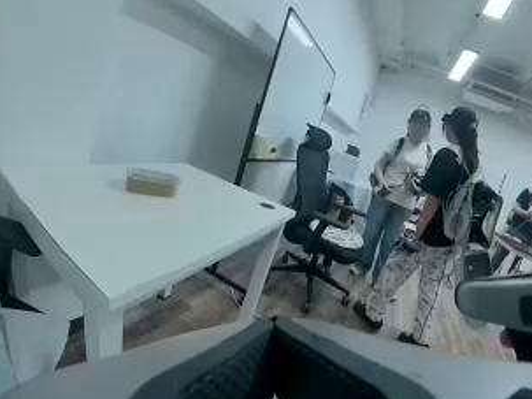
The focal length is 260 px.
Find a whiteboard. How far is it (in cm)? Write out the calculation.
Pixel: (301, 81)
Edge pixels: (278, 159), (312, 39)
Size in the image = √((312 - 278)² + (159 - 39)²) = 125 px
Actual size ≈ 85.9 cm
Distance from the camera = focal length · actual size / size in the image = 260 · 85.9 / 125 = 178.7 cm
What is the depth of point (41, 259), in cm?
70.7
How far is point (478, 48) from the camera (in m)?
3.030
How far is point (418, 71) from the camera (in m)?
4.453
